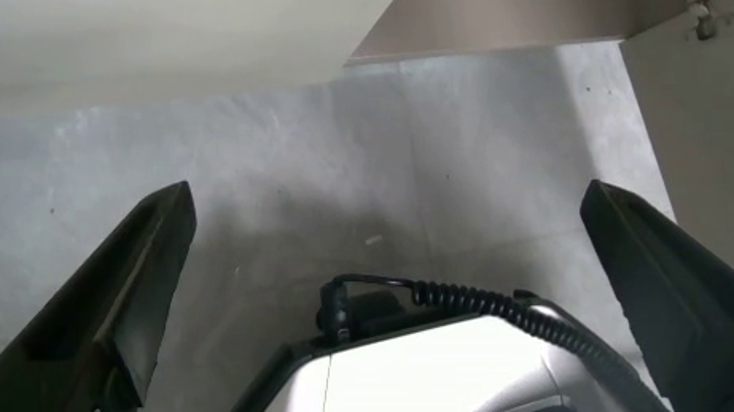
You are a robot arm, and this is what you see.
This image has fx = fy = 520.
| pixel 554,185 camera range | 76.8 centimetres. |
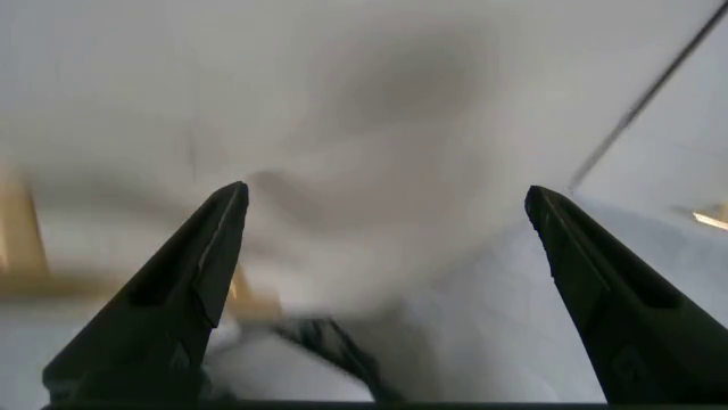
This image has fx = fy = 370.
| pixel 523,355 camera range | 66.3 centimetres. |
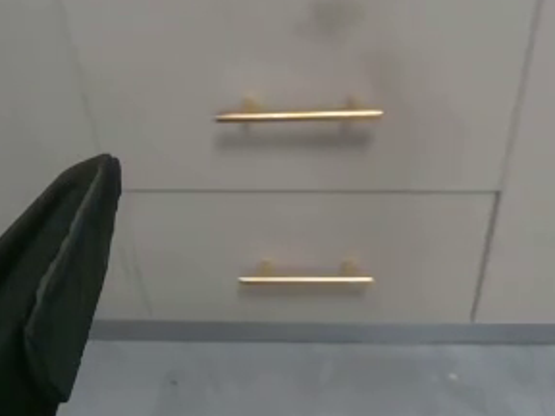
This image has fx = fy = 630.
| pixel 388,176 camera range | 71.5 centimetres. |
